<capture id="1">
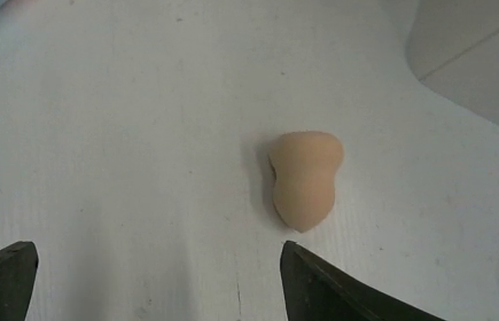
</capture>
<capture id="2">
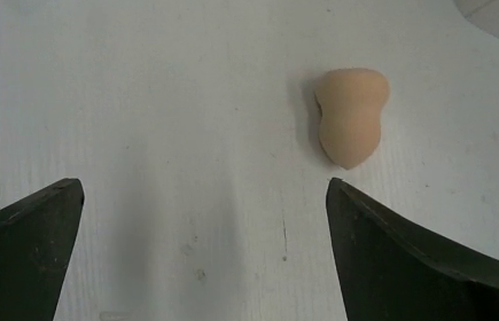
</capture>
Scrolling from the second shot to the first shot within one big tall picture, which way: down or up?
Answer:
up
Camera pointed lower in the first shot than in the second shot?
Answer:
no
